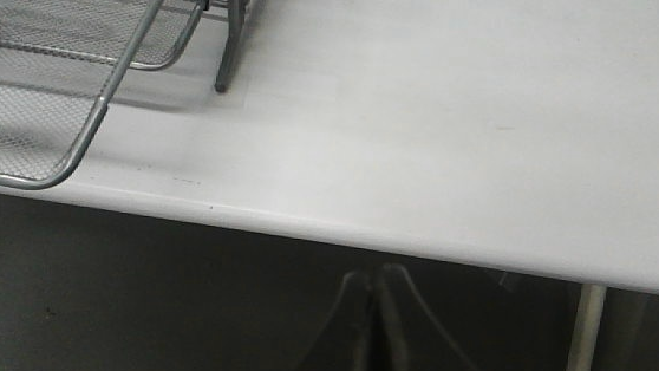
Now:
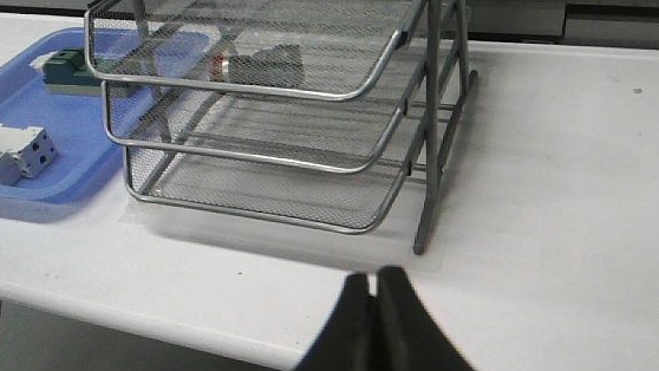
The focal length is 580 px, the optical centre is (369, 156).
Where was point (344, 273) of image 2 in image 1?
[141, 111]
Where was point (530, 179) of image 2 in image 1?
[333, 20]
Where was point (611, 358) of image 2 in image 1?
[387, 178]
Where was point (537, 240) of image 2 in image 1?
[335, 79]
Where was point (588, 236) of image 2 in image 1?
[379, 76]
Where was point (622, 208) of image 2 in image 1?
[411, 50]
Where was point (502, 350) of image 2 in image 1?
[296, 176]
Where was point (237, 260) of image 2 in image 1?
[17, 98]
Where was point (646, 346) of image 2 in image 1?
[416, 167]
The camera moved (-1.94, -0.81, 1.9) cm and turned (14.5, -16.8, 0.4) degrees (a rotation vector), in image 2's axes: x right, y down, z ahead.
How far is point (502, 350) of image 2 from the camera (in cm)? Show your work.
In image 1: (296, 176)
Lens distortion: small
Corrected for the turn = (296, 176) rotated by (-14.5, 16.8, -0.4) degrees = (470, 329)
Shift in x = 470 - 502 = -32 px
Pixels from centre = 470 - 369 = 101 px
Depth = (focal length · move right - pixels from centre · move ahead) / shift = (580 · (-1.94) - 101 · 1.9) / (-32) = (-1125.2 - 191.9) / (-32) = -1317.1 / (-32) = 41.2 cm
